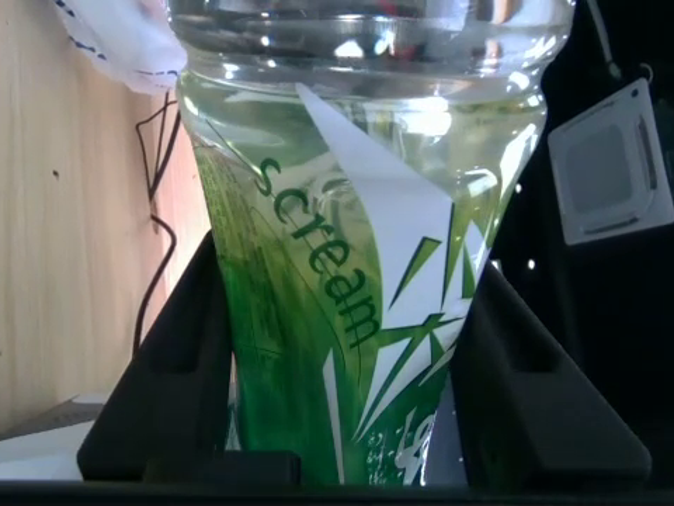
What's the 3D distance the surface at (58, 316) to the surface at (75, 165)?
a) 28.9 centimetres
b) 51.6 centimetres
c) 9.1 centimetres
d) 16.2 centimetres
c
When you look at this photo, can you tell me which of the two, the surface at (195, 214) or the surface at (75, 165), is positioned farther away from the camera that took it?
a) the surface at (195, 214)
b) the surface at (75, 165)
a
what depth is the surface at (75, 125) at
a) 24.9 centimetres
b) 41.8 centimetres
a
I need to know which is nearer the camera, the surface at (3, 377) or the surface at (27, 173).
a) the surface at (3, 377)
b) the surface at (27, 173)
a
